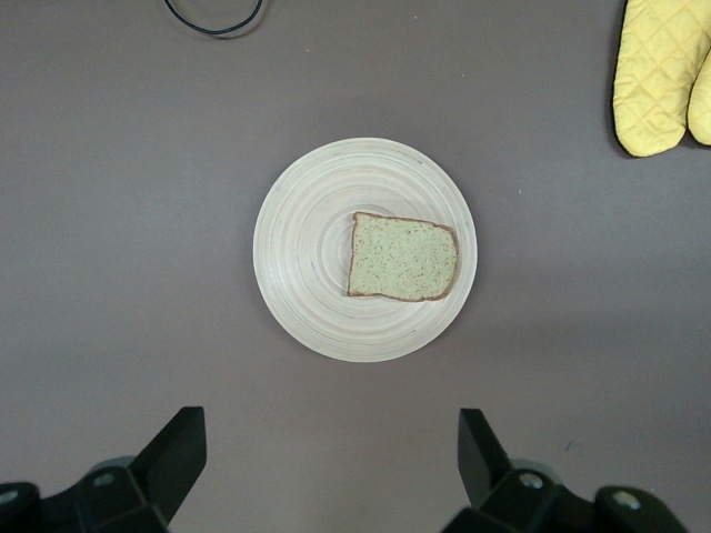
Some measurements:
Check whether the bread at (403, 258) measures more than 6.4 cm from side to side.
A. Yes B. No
A

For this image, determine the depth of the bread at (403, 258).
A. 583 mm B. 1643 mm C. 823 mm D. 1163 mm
A

